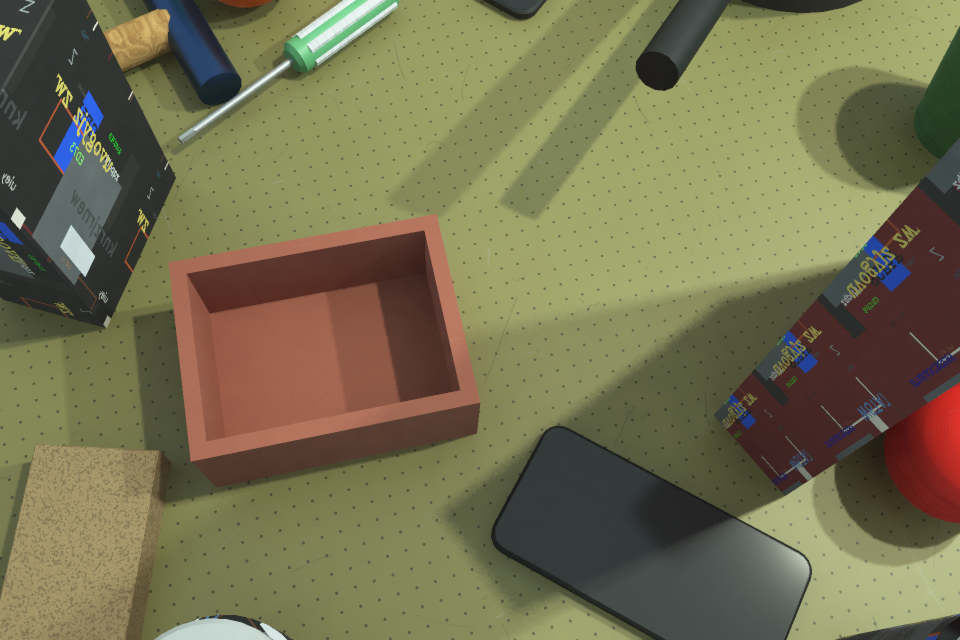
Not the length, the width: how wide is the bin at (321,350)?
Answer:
approx. 13.4 cm
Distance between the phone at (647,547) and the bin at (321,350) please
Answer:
approx. 19.7 cm
